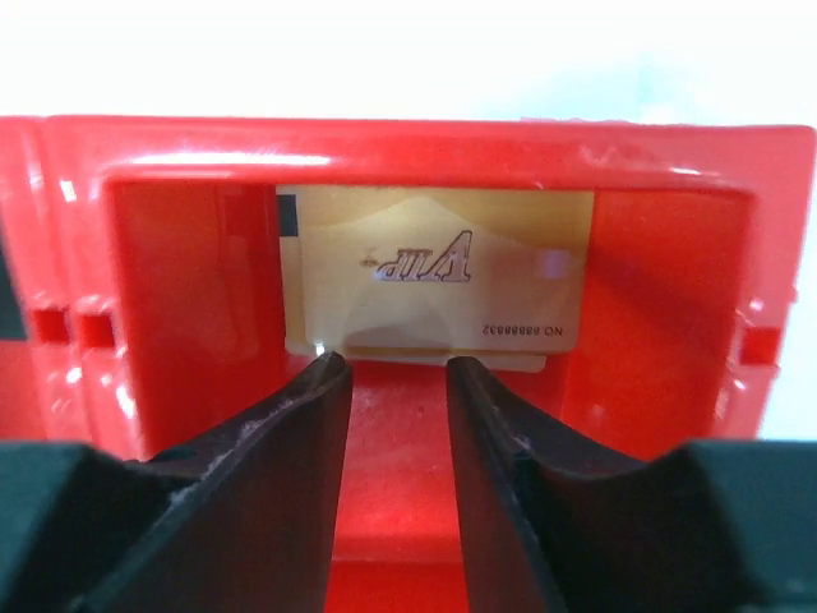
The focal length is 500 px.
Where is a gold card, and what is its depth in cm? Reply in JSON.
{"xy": [424, 275], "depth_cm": 15.1}
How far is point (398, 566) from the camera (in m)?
0.18
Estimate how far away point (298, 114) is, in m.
0.15
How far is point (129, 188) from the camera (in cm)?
8.3
